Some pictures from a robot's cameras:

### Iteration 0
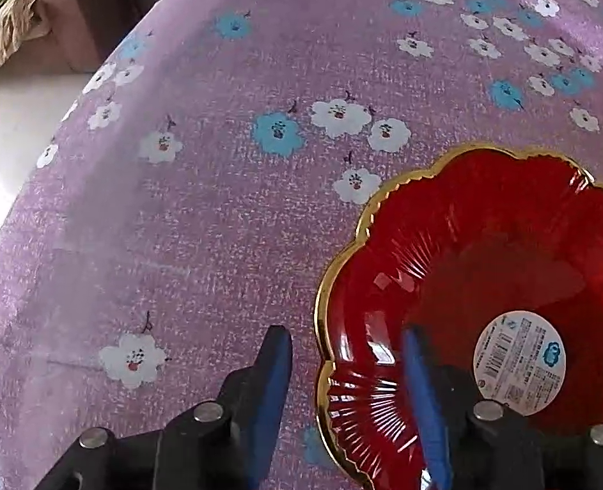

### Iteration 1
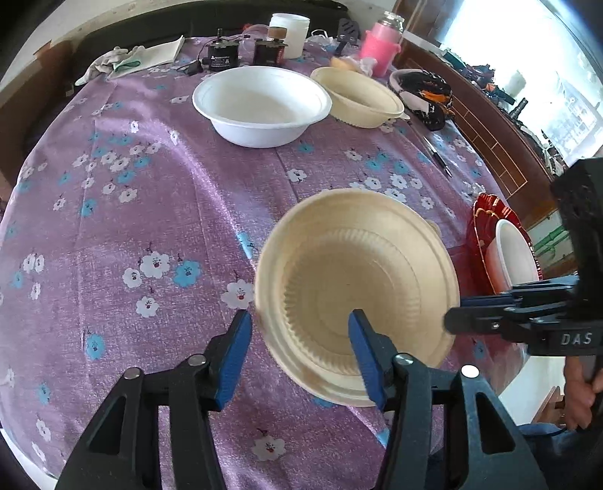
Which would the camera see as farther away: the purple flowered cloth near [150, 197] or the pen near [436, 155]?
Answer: The pen
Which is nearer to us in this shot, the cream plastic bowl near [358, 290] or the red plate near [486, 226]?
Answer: The cream plastic bowl

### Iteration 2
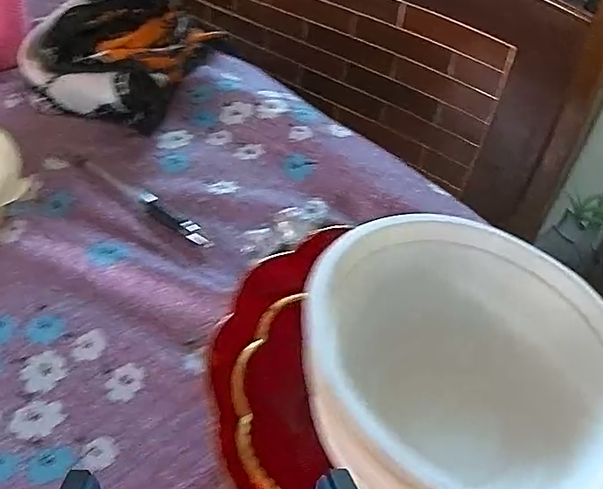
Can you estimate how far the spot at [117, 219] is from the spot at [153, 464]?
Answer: ~16.9 centimetres
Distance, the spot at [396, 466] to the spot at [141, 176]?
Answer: ~29.4 centimetres
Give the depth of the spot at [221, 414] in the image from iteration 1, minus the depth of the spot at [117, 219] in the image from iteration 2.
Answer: -21.2 centimetres
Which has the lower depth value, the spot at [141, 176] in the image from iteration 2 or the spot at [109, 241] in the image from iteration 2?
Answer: The spot at [109, 241] in the image from iteration 2
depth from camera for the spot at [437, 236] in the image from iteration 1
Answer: ~16.0 centimetres
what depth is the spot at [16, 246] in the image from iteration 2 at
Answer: ~30.7 centimetres
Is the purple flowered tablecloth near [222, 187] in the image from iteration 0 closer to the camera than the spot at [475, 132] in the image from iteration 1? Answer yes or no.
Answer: Yes
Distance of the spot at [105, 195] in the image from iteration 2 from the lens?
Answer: ~35.1 centimetres
